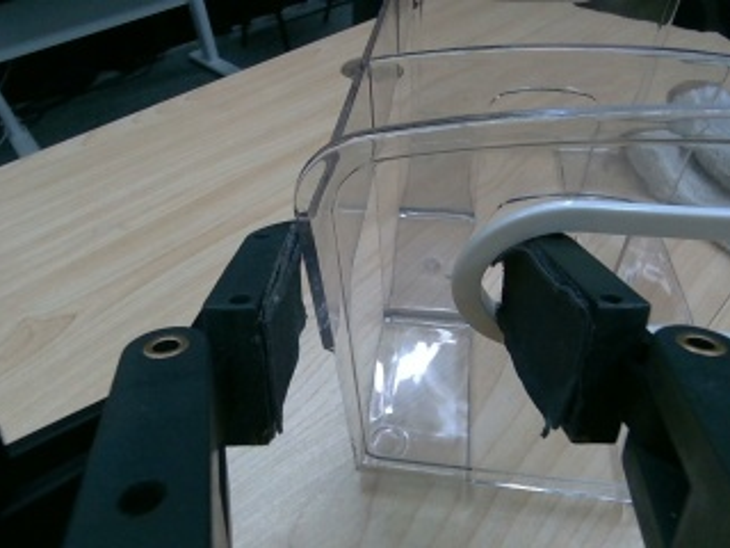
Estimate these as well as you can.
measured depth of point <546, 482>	18.2 centimetres
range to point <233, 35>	218.1 centimetres
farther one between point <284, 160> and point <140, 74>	Point <140, 74>
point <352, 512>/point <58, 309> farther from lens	Point <58, 309>
